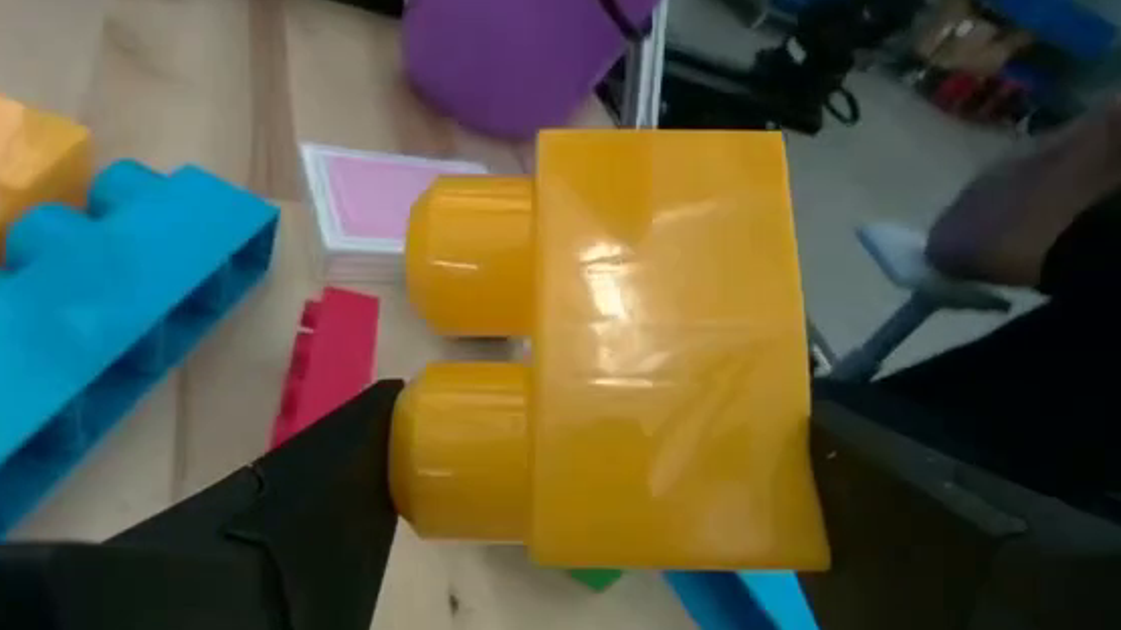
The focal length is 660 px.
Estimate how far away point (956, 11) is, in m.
4.781
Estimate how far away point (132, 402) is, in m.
0.194
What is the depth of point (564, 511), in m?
0.087
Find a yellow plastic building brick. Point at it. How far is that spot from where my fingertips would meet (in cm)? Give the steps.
Where the fingertips would meet: pixel (587, 415), depth ≈ 11.0 cm
Yellow plastic building brick: pixel (615, 455), depth ≈ 8.8 cm
Ahead = object depth - fingertip depth = 8.8 - 11.0 = -2.2 cm
Right of the fingertips ≈ 0.2 cm
Down from the fingertips ≈ 0.2 cm
Total distance = √(ahead² + right² + down²) = √((-2.2)² + 0.2² + 0.2²) = 2.2 cm
